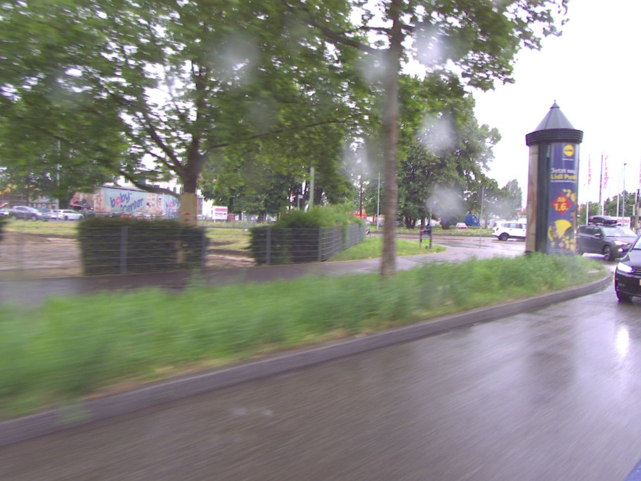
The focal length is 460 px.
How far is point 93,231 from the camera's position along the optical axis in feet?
39.7

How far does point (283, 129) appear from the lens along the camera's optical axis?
53.4ft

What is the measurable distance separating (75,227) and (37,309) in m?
5.87

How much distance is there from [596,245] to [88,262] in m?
23.0

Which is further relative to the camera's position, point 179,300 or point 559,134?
point 559,134

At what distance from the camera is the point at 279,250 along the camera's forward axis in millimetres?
16394

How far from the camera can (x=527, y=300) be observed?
895cm

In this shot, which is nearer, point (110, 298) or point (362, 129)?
point (110, 298)

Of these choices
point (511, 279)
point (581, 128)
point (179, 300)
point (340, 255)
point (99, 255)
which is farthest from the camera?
point (340, 255)

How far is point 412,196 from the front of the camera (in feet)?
220

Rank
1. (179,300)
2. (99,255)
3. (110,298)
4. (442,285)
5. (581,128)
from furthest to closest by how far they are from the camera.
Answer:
(581,128) → (99,255) → (442,285) → (179,300) → (110,298)

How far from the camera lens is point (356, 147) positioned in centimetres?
1570

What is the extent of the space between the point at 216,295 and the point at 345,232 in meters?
15.1

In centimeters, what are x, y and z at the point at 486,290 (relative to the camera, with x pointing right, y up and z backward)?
(326, -94, -929)

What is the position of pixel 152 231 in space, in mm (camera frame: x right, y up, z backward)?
(-4930, 255, -13118)

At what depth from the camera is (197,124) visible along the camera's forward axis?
40.6 ft

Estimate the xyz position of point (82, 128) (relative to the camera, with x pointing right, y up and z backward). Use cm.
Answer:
(-727, 329, -1349)

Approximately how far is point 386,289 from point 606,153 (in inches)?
2516

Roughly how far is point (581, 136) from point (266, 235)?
10.7 m

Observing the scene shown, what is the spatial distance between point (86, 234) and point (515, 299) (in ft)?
34.5

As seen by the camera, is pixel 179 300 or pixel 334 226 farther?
pixel 334 226

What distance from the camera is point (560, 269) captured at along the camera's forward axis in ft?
39.7

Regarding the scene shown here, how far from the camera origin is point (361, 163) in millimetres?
16401
